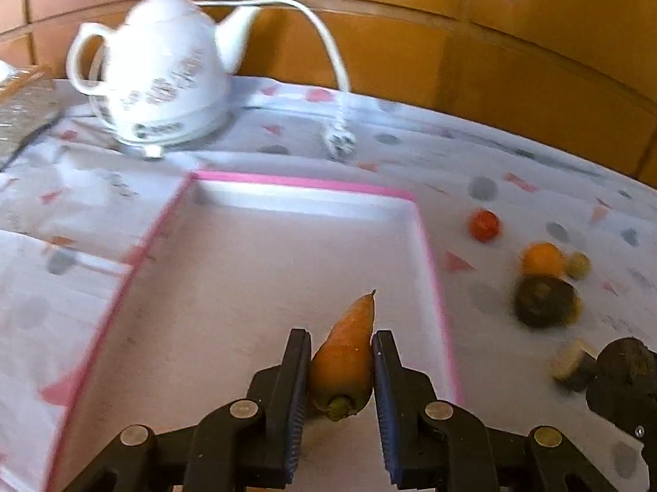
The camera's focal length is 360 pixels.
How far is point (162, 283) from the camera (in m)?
0.223
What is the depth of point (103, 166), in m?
0.315
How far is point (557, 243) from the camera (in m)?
0.325
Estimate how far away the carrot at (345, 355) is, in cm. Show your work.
Physical size ~ 1.8 cm
Endpoints: (315, 354), (371, 356)
Apparent size = sqrt((371 - 315)**2 + (356 - 354)**2) = 56 px
Depth = focal length * physical size / apparent size = 360 * 1.8 / 56 = 11.6 cm
